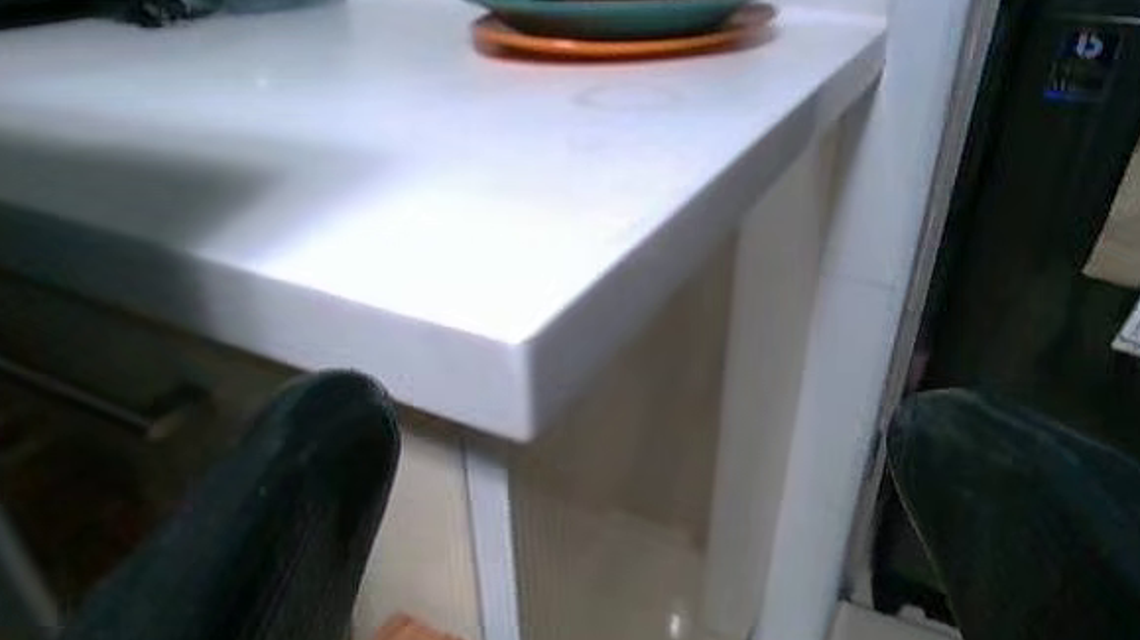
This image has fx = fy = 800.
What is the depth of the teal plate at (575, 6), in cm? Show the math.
Physical size ≈ 17.0 cm
Endpoints: (483, 6), (739, 8)
Size in the image = √((739 − 483)² + (8 − 6)²) = 256 px
Depth = focal length × physical size ÷ size in the image = 800 × 17.0 ÷ 256 = 53.1 cm
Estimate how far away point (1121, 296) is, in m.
0.763
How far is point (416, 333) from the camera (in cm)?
23.9
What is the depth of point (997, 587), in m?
0.080
